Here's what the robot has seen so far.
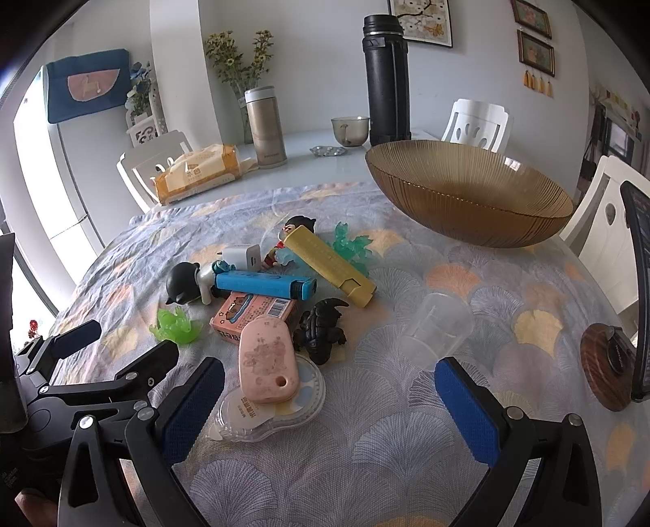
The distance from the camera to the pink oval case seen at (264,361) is 5 inches.
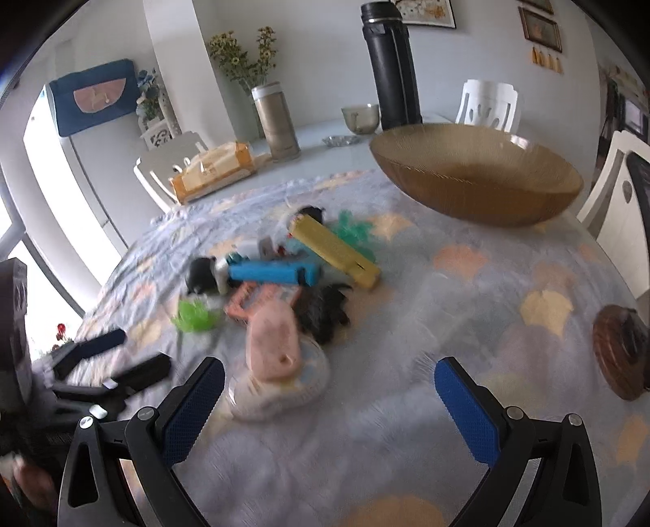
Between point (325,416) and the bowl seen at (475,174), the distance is 15 inches.
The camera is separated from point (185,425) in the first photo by 3 inches.
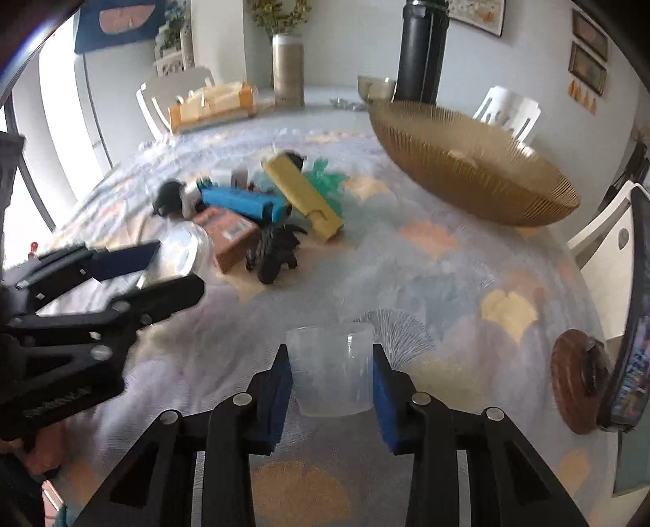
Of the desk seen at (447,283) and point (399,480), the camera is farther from the desk seen at (447,283).
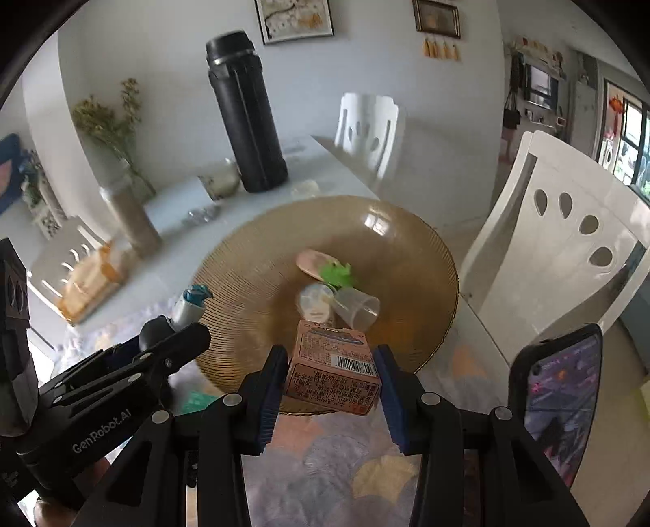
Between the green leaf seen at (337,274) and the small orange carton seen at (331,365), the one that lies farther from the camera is the green leaf.
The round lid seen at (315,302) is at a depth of 10 inches.
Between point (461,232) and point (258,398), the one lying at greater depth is point (461,232).
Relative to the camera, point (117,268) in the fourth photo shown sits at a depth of 15 inches.
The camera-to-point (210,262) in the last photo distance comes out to 11 inches.
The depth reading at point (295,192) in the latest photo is 20 inches.
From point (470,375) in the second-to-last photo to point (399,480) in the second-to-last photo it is 3 inches.
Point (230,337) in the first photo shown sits 7 inches from the camera.
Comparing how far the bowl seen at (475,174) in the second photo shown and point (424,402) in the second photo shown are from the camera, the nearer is point (424,402) in the second photo shown.
